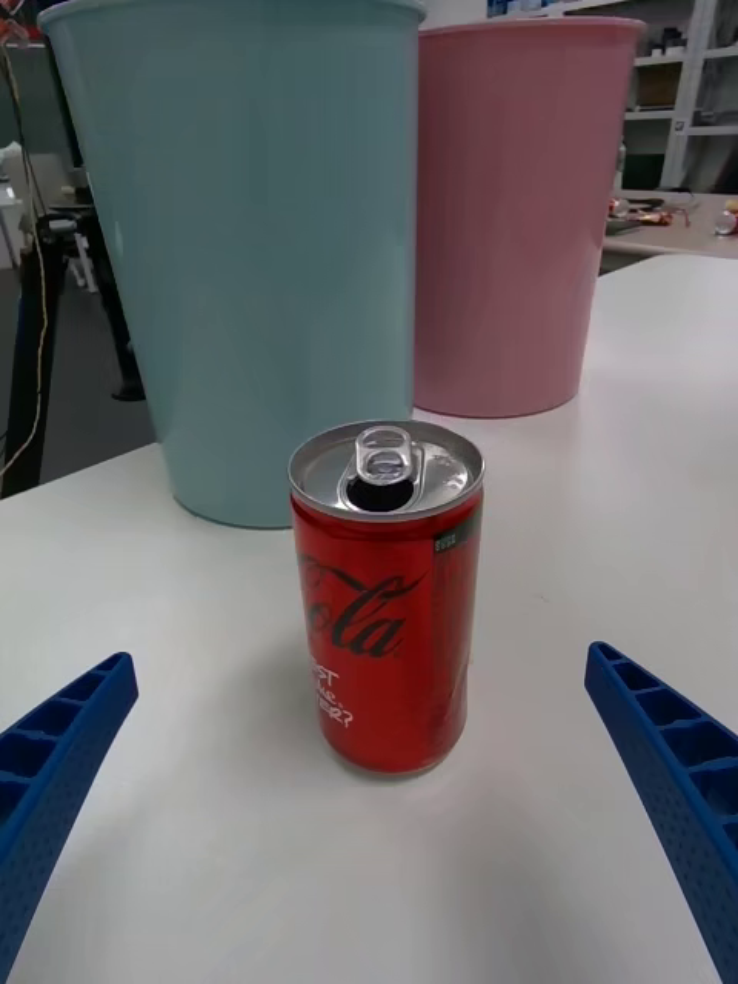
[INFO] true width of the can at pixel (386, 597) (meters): 0.05
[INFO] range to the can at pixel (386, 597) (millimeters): 153
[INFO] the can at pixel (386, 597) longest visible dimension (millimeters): 111
